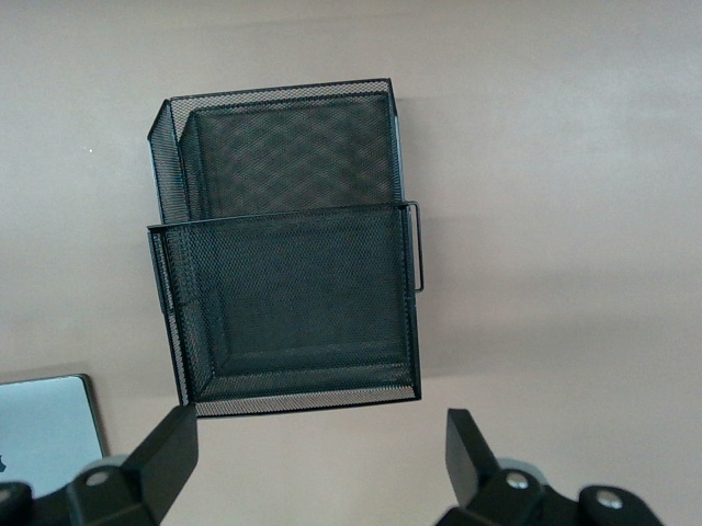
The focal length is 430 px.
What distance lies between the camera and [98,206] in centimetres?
54.5

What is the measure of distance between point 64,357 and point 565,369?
2.265 ft

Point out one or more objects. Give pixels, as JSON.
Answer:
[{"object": "mesh basket", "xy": [284, 285]}]

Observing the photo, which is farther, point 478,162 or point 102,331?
point 102,331

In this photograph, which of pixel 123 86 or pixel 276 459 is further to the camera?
pixel 276 459

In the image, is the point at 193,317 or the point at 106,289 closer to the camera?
the point at 193,317

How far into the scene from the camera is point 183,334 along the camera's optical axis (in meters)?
0.444

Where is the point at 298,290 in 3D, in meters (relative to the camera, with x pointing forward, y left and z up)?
(0.554, 0.071, -0.034)

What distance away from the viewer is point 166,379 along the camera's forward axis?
584 mm

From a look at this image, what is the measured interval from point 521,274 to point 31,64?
2.201 ft

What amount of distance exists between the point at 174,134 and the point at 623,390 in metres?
0.666

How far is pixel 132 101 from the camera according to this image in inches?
20.64

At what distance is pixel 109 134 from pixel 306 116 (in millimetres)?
251

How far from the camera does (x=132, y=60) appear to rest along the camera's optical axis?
0.517m

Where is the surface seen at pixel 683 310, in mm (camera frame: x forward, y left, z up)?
(565, -444, -62)

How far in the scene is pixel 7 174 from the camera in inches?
21.22

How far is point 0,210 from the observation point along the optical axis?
547 mm

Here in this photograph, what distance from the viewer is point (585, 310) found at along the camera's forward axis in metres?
0.566
